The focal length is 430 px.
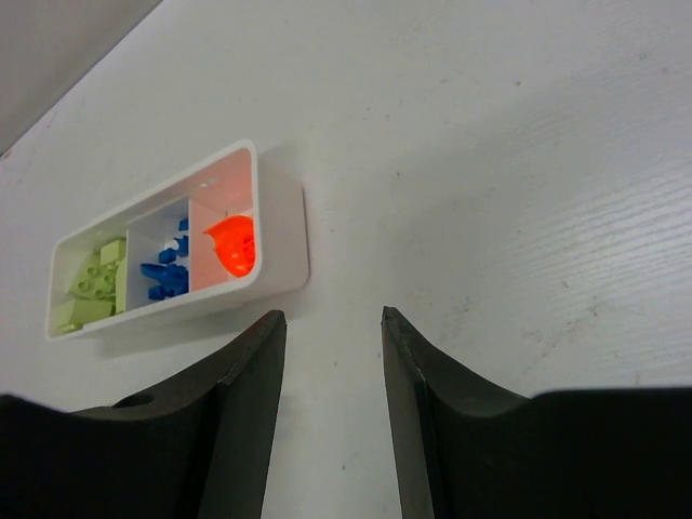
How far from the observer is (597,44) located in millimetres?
227

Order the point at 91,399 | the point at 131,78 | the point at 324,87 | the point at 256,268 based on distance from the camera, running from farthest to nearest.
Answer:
the point at 131,78 → the point at 91,399 → the point at 324,87 → the point at 256,268

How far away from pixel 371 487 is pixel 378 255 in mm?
140

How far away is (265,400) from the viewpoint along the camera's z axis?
0.362 feet

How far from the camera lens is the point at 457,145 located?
261 millimetres

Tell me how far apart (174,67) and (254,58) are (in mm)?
130

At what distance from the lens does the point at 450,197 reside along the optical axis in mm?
257

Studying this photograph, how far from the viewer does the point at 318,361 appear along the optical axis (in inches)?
11.36

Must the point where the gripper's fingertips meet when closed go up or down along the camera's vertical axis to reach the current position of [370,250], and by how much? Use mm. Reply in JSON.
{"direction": "up", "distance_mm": 27}

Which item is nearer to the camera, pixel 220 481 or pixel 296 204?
pixel 220 481

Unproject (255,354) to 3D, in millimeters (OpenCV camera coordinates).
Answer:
(-22, 22, 101)

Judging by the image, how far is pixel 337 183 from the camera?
30.7 centimetres

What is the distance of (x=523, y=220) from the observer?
0.23 m

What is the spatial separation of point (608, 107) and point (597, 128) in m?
0.01

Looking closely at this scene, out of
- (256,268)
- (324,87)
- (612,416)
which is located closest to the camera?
(612,416)

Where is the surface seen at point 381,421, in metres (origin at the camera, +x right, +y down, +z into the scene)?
(0.020, 0.095, 0.256)

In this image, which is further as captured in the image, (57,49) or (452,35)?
(57,49)

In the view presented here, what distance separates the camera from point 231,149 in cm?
28.0

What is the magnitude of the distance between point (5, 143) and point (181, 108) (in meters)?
0.51

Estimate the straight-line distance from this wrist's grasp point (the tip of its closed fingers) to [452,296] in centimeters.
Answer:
11.6

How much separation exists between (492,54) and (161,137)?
34.2cm

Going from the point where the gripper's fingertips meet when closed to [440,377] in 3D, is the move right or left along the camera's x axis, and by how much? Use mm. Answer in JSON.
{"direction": "right", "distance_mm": 24}

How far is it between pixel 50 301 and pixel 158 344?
11.1 centimetres

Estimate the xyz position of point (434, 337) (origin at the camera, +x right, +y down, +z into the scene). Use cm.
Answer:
(5.0, 4.4, 24.7)

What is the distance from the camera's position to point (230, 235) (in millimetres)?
301

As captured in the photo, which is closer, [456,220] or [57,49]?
[456,220]

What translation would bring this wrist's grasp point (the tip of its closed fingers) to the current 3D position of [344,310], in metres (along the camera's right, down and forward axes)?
(0.003, 0.013, 0.135)
